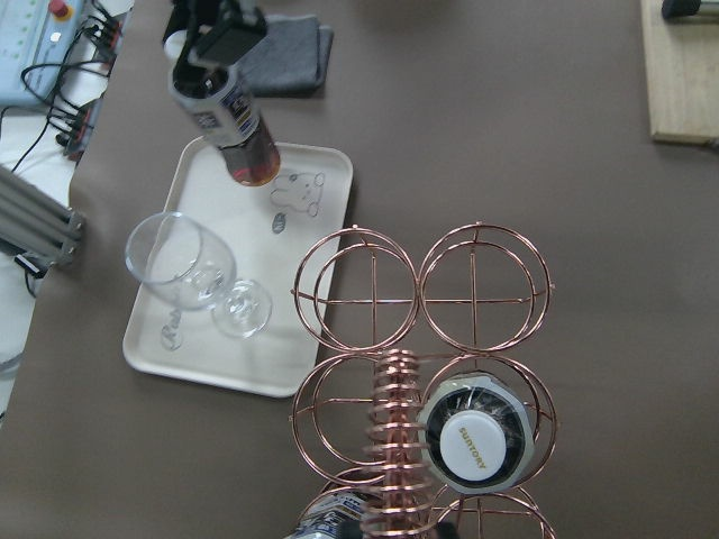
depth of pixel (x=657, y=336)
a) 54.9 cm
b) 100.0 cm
a) 54.9 cm
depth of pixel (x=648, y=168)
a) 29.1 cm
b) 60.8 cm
b) 60.8 cm
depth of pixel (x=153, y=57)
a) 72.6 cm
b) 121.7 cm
a) 72.6 cm
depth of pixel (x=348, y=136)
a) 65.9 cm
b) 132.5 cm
a) 65.9 cm
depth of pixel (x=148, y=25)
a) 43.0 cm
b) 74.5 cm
b) 74.5 cm
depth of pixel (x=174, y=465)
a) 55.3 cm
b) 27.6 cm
a) 55.3 cm
